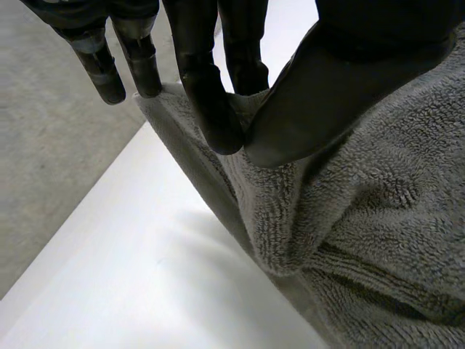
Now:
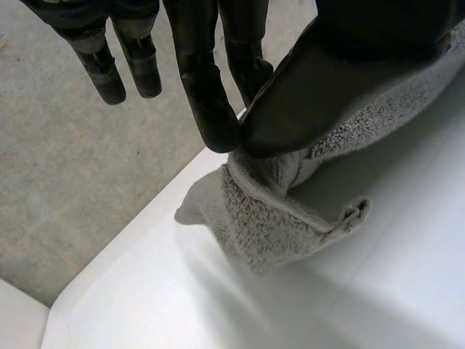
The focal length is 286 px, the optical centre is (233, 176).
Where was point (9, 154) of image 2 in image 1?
out of view
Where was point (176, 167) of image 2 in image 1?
[92, 176]
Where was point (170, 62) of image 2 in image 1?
[66, 58]
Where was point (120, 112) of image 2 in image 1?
[10, 122]
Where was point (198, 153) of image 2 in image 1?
[116, 158]
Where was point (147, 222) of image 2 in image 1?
[66, 245]
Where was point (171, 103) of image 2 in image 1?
[74, 106]
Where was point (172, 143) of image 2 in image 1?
[83, 150]
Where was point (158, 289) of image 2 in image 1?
[88, 330]
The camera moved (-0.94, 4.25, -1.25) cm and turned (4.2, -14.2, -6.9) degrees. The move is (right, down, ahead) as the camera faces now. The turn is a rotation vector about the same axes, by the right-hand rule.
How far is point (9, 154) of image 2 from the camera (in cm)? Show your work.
In image 1: out of view, so can't triangulate
Depth by eye ≈ 54.1 cm
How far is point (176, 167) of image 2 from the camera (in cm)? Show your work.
In image 1: (92, 176)
Lens distortion: small
Without the rotation = (92, 176) rotated by (-4.2, 14.2, 6.9) degrees = (171, 185)
Shift in y = 185 - 167 = 18 px
Pixels from centre = 185 - 176 = 9 px
Depth = (focal length × move down - pixels from centre × move ahead) / shift = (286 × 4.25 - 9 × (-1.25)) / 18 = (1215.5 - (-11.25)) / 18 = 1226.75 / 18 = 68.2 cm
